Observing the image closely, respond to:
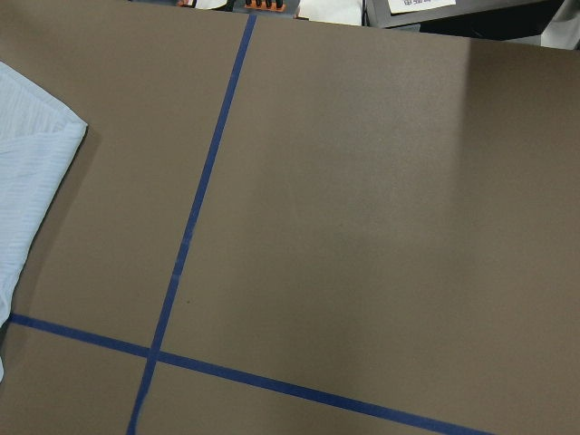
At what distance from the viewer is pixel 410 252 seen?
0.412m

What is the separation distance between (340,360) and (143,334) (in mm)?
197

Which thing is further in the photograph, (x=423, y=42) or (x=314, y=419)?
(x=423, y=42)

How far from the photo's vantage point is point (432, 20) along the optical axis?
0.511 meters

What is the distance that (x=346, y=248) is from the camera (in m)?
0.420

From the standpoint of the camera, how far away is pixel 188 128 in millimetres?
475

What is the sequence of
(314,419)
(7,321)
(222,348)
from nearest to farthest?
1. (314,419)
2. (222,348)
3. (7,321)

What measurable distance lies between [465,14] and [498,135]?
0.590 feet

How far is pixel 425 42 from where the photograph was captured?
0.467 metres

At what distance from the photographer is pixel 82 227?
1.507ft

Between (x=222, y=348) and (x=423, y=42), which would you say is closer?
(x=222, y=348)

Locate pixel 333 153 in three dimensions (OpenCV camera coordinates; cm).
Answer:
(4.5, -6.7, 44.7)

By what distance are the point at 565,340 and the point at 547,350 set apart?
0.019 meters

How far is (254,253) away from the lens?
430 millimetres

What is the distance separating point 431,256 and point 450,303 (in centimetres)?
4.6

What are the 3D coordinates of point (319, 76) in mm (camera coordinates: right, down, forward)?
(32, -157, 472)

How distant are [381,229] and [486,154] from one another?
0.133 metres

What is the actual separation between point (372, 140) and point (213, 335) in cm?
25.9

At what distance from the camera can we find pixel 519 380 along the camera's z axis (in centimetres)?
37.3

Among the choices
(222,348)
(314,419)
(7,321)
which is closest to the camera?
(314,419)

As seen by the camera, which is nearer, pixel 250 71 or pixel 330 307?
pixel 330 307

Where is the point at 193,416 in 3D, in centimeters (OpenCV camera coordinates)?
(-9.2, 19.0, 39.6)

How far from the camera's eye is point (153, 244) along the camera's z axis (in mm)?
444
